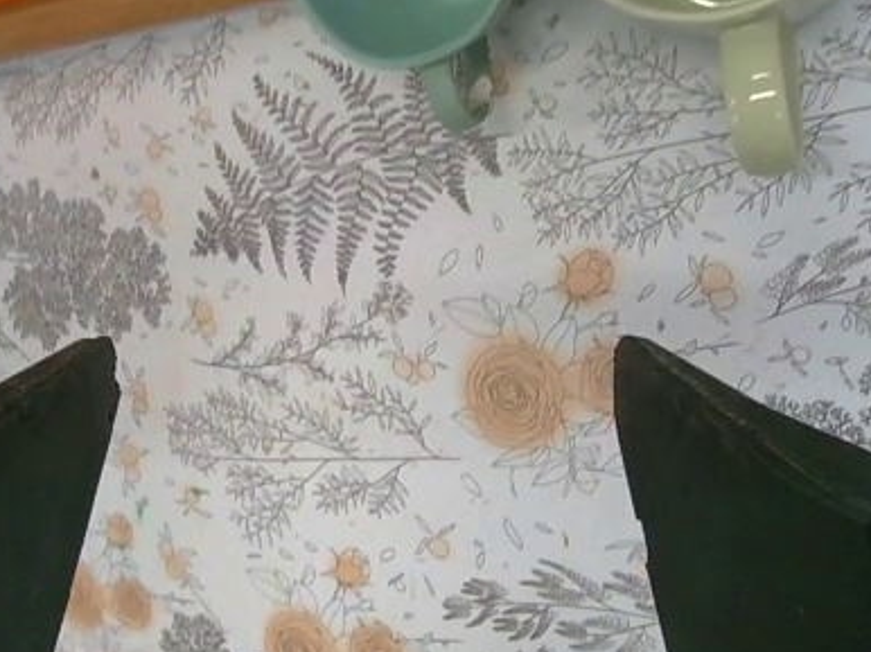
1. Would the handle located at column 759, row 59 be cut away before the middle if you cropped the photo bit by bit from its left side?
no
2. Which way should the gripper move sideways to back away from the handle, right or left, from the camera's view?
left
